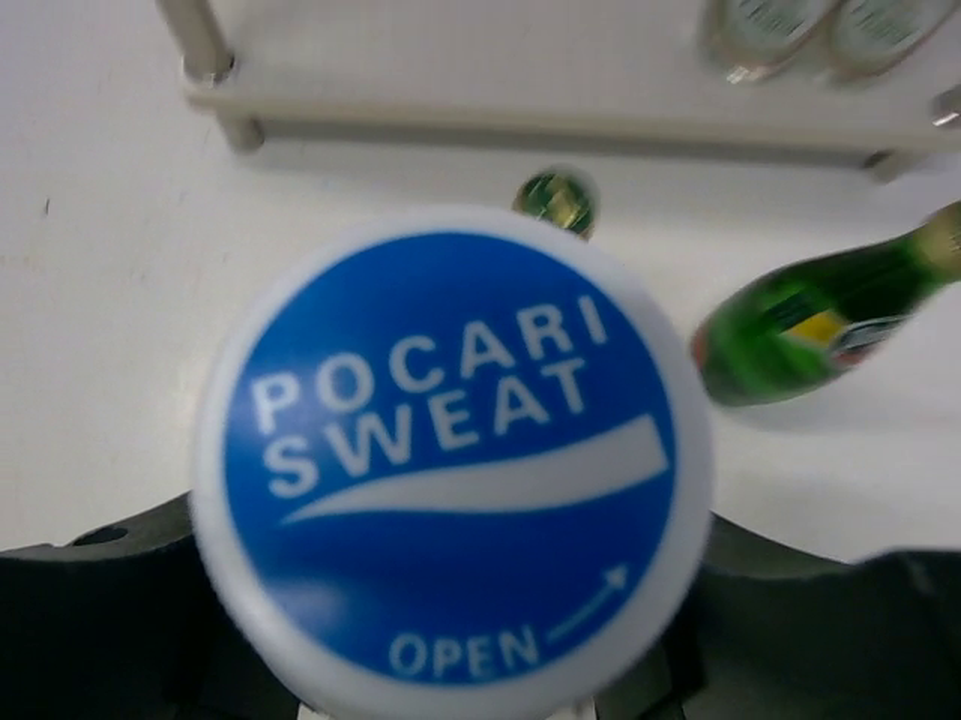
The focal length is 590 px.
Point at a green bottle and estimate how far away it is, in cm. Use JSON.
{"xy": [789, 333], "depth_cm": 28.1}
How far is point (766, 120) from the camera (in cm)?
35.7
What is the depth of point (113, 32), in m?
0.408
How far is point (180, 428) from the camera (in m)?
0.343
